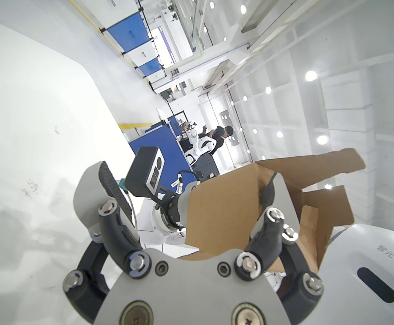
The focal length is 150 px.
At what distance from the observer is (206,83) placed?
22.766ft

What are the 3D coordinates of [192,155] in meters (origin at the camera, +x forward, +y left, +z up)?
(2.590, -0.007, 0.192)

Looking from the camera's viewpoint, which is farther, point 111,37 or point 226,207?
point 111,37

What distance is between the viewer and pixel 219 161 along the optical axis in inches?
288.17

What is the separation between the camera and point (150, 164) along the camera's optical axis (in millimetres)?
187

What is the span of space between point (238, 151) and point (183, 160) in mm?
6710

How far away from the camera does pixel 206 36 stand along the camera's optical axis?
231.30 inches

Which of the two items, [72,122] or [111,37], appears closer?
[72,122]

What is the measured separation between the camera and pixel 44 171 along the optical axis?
226 mm

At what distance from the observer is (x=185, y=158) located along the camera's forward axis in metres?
1.221

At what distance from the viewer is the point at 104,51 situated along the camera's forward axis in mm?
2966

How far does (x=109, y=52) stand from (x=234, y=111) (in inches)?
221.97

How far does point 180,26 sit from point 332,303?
305.86 inches

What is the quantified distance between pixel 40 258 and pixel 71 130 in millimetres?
262

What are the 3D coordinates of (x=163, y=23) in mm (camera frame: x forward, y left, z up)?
(5360, 1091, 5495)

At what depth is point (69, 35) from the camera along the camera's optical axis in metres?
1.848

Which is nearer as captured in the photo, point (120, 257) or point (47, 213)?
point (120, 257)
